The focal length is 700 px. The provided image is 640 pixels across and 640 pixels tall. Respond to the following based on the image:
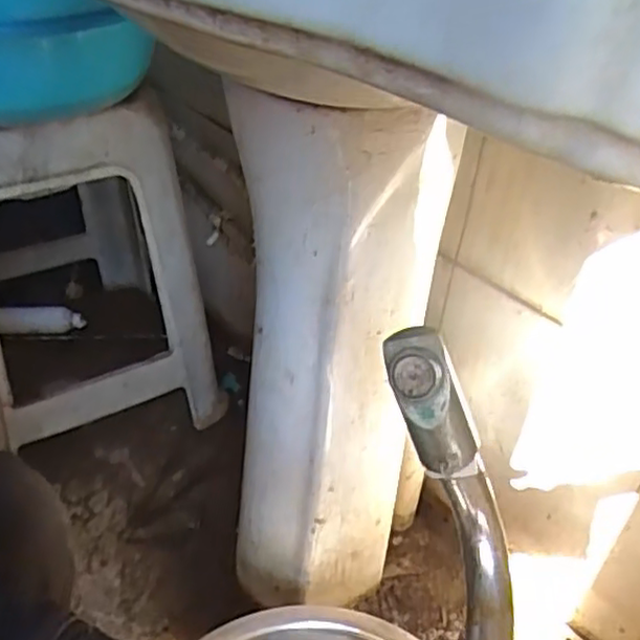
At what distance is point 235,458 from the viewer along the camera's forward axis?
97.3 centimetres

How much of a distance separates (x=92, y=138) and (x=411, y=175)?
0.407 metres

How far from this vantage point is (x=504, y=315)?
702 millimetres

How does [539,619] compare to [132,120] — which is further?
[539,619]

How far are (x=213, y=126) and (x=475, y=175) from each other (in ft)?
1.435

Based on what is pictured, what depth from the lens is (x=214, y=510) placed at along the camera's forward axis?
902mm

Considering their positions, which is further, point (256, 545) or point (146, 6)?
point (256, 545)

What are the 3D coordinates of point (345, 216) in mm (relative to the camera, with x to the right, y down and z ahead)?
(16, -67, 451)

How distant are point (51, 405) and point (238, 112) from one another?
54.3 cm

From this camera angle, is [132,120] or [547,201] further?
[132,120]

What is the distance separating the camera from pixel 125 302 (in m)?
1.211

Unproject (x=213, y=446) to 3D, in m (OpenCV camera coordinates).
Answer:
(-0.152, 0.179, 0.991)

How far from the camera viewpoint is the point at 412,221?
0.506 metres

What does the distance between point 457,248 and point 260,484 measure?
306 millimetres

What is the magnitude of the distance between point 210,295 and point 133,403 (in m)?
0.199

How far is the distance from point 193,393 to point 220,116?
1.234 feet

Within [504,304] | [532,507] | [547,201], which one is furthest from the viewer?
[532,507]

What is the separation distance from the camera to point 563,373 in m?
0.696

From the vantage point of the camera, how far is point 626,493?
2.235 ft

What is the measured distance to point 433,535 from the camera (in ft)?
2.950

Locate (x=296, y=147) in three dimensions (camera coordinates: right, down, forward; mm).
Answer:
(-14, -105, 419)

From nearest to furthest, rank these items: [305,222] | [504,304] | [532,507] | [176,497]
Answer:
1. [305,222]
2. [504,304]
3. [532,507]
4. [176,497]

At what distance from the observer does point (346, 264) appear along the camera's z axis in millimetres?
491
